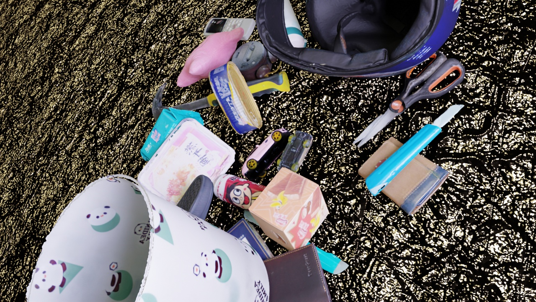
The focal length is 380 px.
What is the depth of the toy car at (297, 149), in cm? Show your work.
Opposite edges: (298, 130), (279, 170)
True span parallel to the image plane: about 8.4 cm
Apparent span = sqrt((298 - 279)^2 + (170 - 130)^2) = 44 px
Distance from the camera = focal length * true span / apparent span = 380 * 8.4 / 44 = 72.5 cm
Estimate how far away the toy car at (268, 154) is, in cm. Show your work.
Opposite edges: (285, 128), (247, 179)
True span parallel to the image plane: about 12.2 cm
Apparent span = sqrt((285 - 247)^2 + (179 - 128)^2) = 64 px
Distance from the camera = focal length * true span / apparent span = 380 * 12.2 / 64 = 72.4 cm
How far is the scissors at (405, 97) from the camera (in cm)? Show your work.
Opposite edges: (353, 142), (465, 70)
True span parallel to the image plane: about 23.3 cm
Apparent span = sqrt((465 - 353)^2 + (142 - 70)^2) = 133 px
Distance from the camera = focal length * true span / apparent span = 380 * 23.3 / 133 = 66.6 cm
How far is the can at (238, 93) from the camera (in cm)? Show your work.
Opposite edges: (219, 67), (251, 130)
True span parallel to the image plane: about 14.7 cm
Apparent span = sqrt((251 - 219)^2 + (130 - 67)^2) = 71 px
Distance from the camera = focal length * true span / apparent span = 380 * 14.7 / 71 = 78.7 cm
